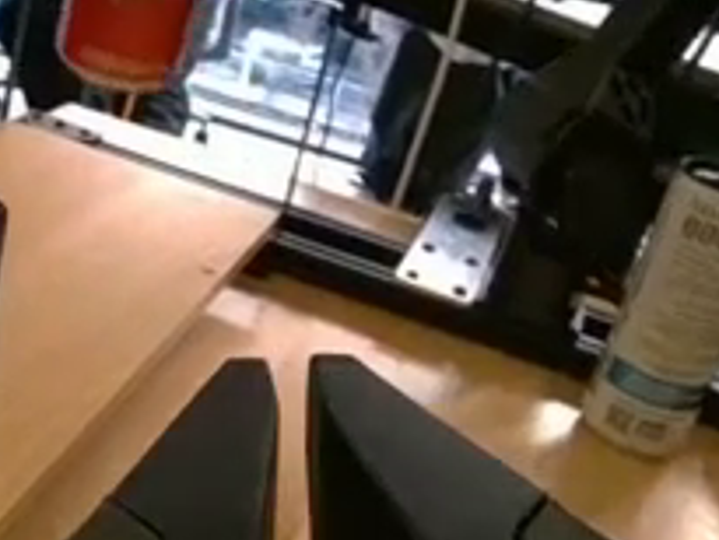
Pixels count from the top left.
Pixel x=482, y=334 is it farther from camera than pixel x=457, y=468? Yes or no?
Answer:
Yes.
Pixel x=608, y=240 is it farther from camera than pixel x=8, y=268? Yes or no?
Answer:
Yes.
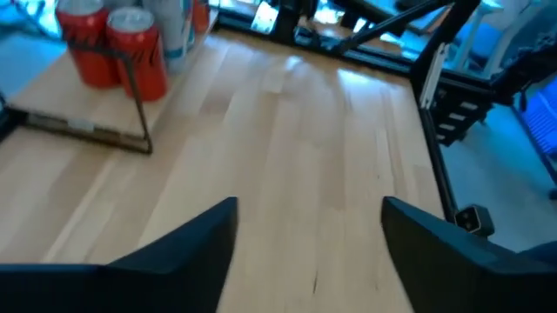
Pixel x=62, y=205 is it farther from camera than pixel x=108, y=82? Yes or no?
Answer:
No.
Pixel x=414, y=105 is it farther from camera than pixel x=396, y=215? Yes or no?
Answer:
Yes.
